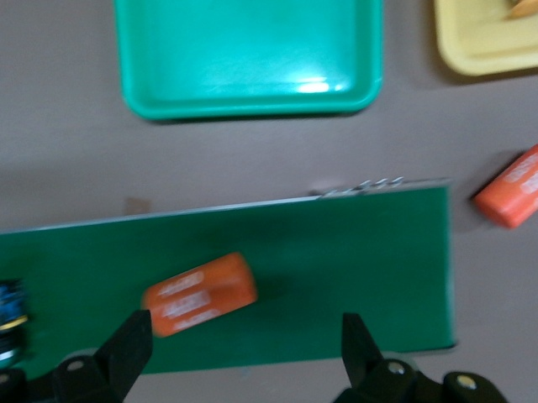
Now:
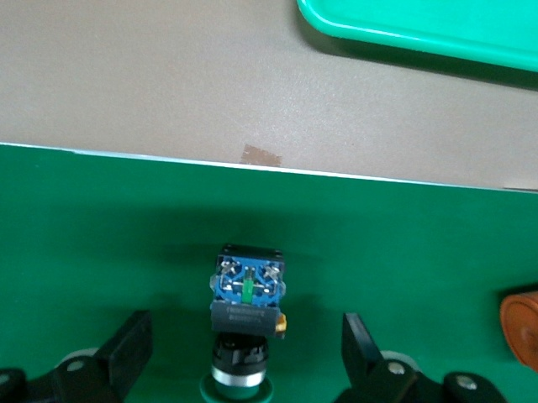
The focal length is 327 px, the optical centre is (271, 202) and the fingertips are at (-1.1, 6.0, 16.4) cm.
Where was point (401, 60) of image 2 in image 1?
[218, 119]
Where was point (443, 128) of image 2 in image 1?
[259, 158]
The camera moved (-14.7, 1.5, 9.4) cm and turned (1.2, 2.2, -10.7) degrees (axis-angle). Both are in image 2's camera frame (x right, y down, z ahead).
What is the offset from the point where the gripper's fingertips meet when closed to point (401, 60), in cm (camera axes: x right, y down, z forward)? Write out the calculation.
Match in image 1: (218, 119)
Lens distortion: small
Without the rotation = (218, 119) rotated by (-1.2, -2.2, 10.7) degrees = (221, 116)
Disparity in x = 221 - 401 = -180 px
Pixels from centre = 221 - 271 = -50 px
Depth = (focal length × move right - pixels from centre × move ahead) / disparity = (327 × (-14.7) - (-50) × 9.4) / (-180) = (-4806.9 - (-470)) / (-180) = -4336.9 / (-180) = 24.1 cm
Right of the camera ≈ 9.7 cm
Down from the camera ≈ -10.6 cm
From the fingertips = (right, down, depth) - fingertips = (9.7, -10.6, 24.1) - (-1.1, 6.0, 16.4) = (10.8, -16.6, 7.7) cm
Would the fingertips close on that exact spot? no
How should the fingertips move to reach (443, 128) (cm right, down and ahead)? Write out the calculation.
Match in image 1: (259, 158)
Lens distortion: small
Without the rotation = (259, 158) rotated by (-1.2, -2.2, 10.7) degrees = (254, 162)
Disparity in x = 254 - 443 = -189 px
Pixels from centre = 254 - 271 = -17 px
Depth = (focal length × move right - pixels from centre × move ahead) / disparity = (327 × (-14.7) - (-17) × 9.4) / (-189) = (-4806.9 - (-159.8)) / (-189) = -4647.1 / (-189) = 24.6 cm
Right of the camera ≈ 13.1 cm
Down from the camera ≈ -5.6 cm
From the fingertips = (right, down, depth) - fingertips = (13.1, -5.6, 24.6) - (-1.1, 6.0, 16.4) = (14.2, -11.6, 8.2) cm
Would the fingertips close on that exact spot? no
